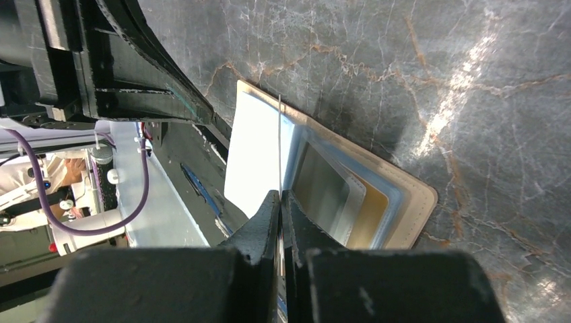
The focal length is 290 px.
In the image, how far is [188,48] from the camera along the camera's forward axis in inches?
11.53

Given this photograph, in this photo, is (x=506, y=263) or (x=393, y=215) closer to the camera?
(x=506, y=263)

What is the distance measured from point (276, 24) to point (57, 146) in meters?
0.684

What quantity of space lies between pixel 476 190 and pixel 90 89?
227mm

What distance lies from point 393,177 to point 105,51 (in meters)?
0.197

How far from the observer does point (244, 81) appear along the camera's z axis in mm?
215

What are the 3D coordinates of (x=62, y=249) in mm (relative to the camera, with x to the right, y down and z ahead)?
(-585, 230, 759)

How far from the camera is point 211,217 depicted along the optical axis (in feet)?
1.020

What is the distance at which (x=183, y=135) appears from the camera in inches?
13.33

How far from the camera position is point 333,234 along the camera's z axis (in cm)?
16.3

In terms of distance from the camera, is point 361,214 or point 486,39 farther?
point 361,214

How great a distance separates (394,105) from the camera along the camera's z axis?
0.428 ft

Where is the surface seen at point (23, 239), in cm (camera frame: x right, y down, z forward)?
(-427.6, 126.6, 472.4)

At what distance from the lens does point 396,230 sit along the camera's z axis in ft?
0.449

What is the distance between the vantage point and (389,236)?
0.139m

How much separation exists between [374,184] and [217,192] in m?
0.194

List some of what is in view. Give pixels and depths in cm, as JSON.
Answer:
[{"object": "holder", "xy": [415, 196], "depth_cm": 12.8}]

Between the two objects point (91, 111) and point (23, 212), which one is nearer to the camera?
point (91, 111)
